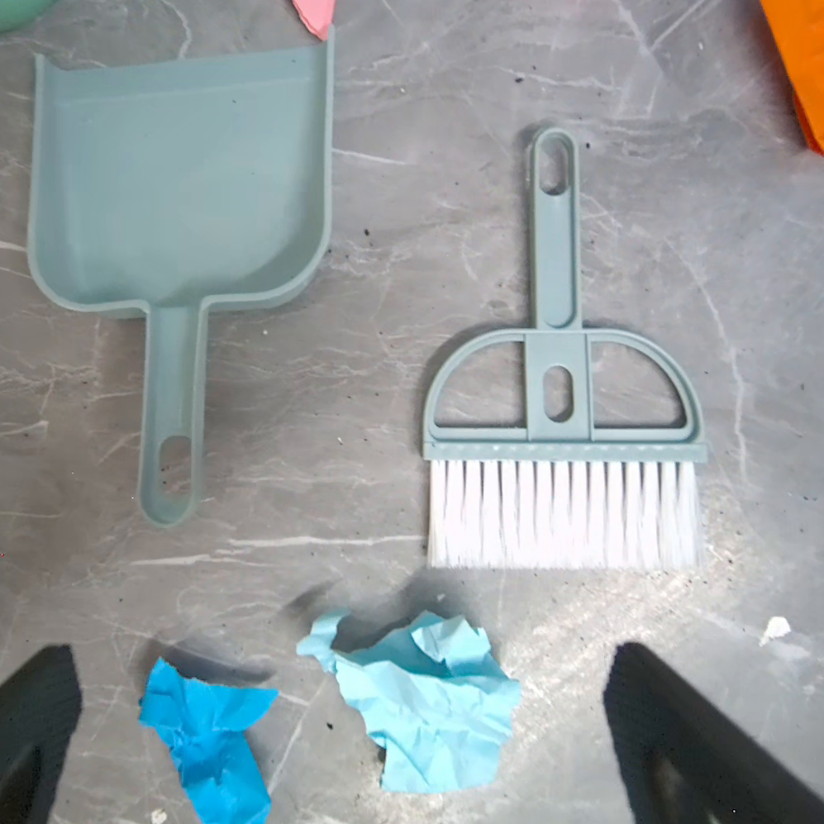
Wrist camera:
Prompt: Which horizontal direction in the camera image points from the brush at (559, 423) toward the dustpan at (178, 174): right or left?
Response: left

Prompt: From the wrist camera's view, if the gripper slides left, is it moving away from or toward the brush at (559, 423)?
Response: away from

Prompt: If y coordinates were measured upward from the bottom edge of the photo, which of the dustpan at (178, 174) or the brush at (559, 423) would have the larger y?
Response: the dustpan

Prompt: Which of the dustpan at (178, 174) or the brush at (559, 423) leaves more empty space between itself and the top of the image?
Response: the brush

